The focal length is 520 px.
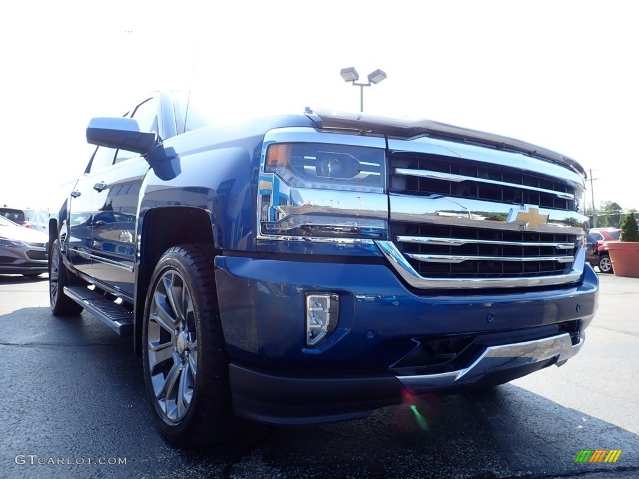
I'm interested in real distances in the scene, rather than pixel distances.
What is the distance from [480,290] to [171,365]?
4.92 feet

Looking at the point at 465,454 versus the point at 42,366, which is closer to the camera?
the point at 465,454

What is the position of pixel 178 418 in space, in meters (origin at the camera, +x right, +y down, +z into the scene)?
(-0.62, 0.78, 2.28)

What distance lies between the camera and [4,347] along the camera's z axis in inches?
167

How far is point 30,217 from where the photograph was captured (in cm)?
2077

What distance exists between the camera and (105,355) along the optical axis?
4031 millimetres

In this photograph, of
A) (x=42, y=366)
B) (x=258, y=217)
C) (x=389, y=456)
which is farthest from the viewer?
(x=42, y=366)

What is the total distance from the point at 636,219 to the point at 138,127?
15.3 meters

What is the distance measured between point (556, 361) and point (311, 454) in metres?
1.19

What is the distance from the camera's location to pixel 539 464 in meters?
2.21

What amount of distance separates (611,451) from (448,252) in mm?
1267

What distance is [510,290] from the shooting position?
2201mm

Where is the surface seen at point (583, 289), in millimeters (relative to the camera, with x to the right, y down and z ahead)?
(1278, 244, 2535)

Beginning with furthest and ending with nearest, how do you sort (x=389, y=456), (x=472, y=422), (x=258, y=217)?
(x=472, y=422) > (x=389, y=456) > (x=258, y=217)

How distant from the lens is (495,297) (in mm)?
2059

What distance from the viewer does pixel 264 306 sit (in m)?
1.81

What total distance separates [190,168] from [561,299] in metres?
1.76

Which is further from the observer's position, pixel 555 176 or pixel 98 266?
pixel 98 266

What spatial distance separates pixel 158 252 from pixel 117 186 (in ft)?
2.94

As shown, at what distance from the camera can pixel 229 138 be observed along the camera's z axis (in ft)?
7.18

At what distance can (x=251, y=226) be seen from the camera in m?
1.89

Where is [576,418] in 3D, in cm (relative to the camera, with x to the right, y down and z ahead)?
(137, 96, 279)
